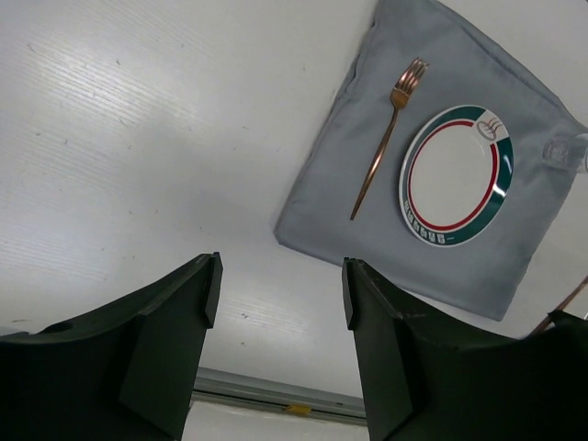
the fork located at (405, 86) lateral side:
right
